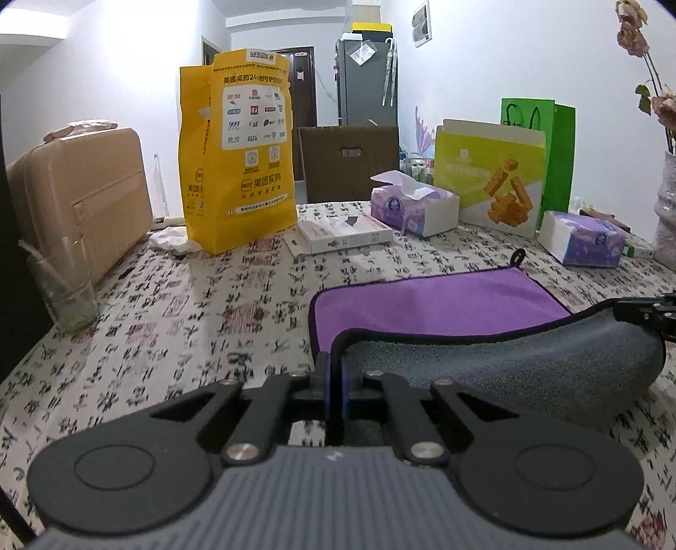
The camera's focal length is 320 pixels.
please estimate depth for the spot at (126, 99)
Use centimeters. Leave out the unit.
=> 194.8
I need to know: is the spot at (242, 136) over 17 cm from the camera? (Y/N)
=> Y.
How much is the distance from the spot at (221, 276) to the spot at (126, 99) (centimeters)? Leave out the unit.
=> 277.6
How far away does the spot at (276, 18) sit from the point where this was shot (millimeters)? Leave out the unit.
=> 3169
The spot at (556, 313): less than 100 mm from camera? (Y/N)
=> N.
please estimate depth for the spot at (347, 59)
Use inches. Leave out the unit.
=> 96.0
